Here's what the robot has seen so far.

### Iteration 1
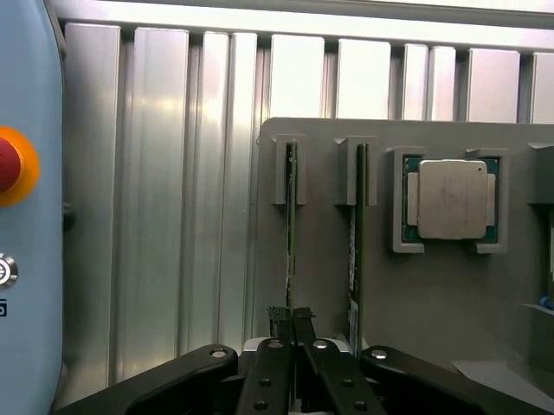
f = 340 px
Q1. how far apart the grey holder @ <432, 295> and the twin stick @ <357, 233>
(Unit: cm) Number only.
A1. 6.5

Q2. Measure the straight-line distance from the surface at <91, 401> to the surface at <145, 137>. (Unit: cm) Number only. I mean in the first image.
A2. 15.4


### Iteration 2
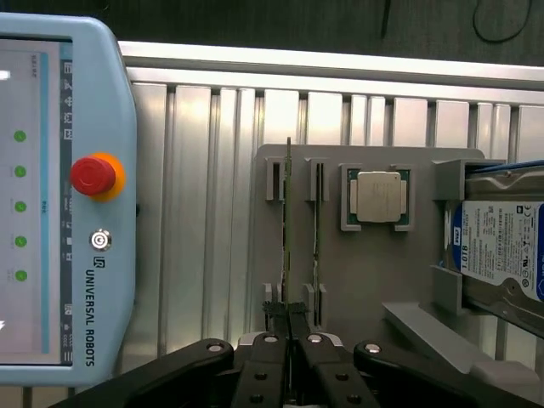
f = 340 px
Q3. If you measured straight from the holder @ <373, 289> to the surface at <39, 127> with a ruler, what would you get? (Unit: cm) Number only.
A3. 31.0

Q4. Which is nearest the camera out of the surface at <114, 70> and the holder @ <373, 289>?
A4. surface at <114, 70>

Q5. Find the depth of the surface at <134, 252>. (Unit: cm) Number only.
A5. 27.3

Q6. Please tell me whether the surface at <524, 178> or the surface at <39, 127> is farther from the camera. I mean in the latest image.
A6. surface at <39, 127>

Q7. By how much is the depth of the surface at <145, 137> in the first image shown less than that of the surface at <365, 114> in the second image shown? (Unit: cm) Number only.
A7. 10.8

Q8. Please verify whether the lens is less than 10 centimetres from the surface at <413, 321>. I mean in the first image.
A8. no

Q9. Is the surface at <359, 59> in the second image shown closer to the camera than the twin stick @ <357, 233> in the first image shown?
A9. no

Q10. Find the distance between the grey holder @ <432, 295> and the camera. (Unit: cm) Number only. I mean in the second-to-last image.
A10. 19.8

